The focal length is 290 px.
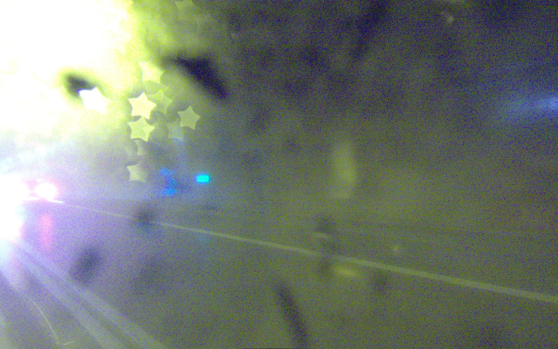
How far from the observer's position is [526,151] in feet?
21.9

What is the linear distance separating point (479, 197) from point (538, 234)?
4.35 ft

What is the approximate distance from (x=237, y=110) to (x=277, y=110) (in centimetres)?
213

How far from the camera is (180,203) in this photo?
15.0m

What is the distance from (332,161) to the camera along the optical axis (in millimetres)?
10068

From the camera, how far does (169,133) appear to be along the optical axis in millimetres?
16721

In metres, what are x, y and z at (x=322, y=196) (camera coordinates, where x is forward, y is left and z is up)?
(10.19, -1.67, -0.77)

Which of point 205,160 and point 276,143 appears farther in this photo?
point 205,160

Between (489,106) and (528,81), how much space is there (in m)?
0.83

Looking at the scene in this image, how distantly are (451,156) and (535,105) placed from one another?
6.41ft

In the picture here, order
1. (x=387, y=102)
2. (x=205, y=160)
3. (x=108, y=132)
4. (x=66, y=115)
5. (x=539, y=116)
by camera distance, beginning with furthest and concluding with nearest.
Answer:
(x=108, y=132)
(x=66, y=115)
(x=205, y=160)
(x=387, y=102)
(x=539, y=116)

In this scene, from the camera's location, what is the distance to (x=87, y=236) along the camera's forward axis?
25.0 feet

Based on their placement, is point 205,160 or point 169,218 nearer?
point 169,218

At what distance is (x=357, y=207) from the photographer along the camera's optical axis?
30.4 feet

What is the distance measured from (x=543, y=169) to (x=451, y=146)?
190 cm

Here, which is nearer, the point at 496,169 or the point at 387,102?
the point at 496,169

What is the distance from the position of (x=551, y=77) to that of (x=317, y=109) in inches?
233

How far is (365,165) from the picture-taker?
9279 mm

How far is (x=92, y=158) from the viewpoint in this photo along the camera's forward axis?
1890 centimetres

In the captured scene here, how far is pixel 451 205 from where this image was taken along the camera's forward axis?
25.0ft

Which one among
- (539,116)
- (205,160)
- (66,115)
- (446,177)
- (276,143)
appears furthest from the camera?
(66,115)

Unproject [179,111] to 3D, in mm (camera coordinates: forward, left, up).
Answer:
(14795, 4877, 3081)

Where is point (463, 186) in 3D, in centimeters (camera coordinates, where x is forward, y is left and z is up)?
(747, -488, -33)
